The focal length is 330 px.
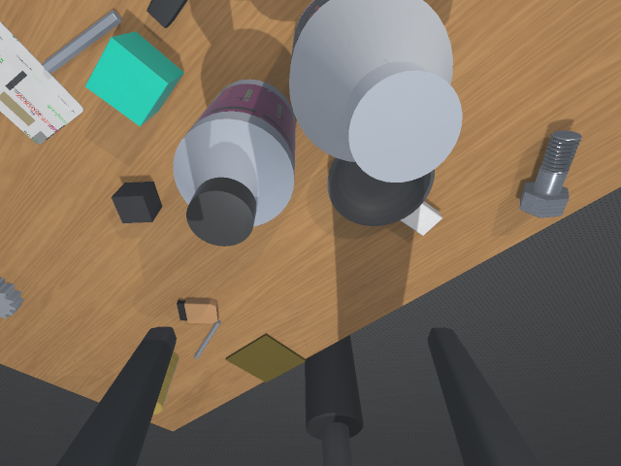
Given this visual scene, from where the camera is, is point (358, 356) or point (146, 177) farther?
point (358, 356)

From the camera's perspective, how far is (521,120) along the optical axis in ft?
0.867

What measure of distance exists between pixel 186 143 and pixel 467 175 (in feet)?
0.767

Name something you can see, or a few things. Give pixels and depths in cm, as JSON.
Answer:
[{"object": "block", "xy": [423, 218], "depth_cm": 30.1}, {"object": "bolt", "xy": [551, 178], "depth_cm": 26.8}, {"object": "bottle", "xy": [237, 162], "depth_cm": 15.9}, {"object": "cube", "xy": [134, 77], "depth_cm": 20.5}, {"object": "bowl", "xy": [374, 194], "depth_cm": 29.5}]

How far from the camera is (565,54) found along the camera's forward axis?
0.237m

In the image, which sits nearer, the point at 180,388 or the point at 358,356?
the point at 180,388

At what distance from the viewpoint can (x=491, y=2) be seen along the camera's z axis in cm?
21.8

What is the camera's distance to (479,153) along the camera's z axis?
0.917ft

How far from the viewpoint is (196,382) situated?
46.8 cm

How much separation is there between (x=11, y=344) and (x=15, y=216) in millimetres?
208

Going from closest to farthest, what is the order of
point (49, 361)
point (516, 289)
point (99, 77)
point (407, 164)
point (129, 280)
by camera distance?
1. point (407, 164)
2. point (99, 77)
3. point (129, 280)
4. point (49, 361)
5. point (516, 289)

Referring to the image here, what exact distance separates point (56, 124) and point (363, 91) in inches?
10.71

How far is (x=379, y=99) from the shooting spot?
84 millimetres

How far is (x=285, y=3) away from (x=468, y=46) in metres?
0.128

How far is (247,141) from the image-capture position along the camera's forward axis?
164mm

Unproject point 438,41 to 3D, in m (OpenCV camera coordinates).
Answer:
(0.043, -0.065, 0.113)

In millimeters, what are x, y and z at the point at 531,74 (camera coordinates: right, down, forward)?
(162, -116, 244)

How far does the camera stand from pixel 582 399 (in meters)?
2.102
